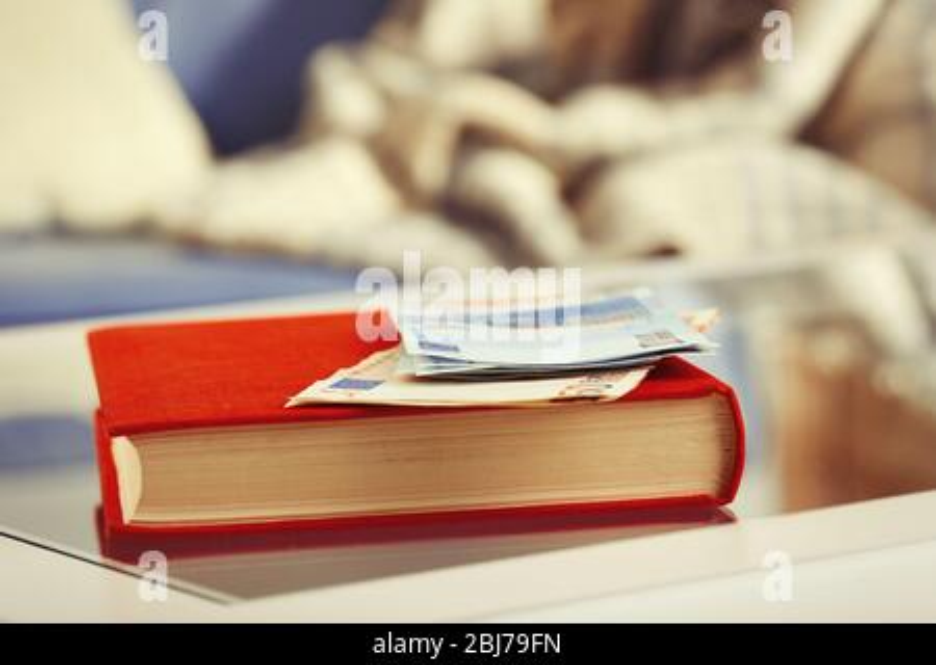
- Estimate the actual length of the red book at pixel <377, 458>. I need it in inches.
- 7.7 inches
- How far is the stack of banknote at pixel <518, 354> away from the red book at pixel <377, 458>? I need it in inches.
- 2.5 inches
- what depth is the red book at pixel <377, 458> at
I need it in inches.
- 32.7 inches
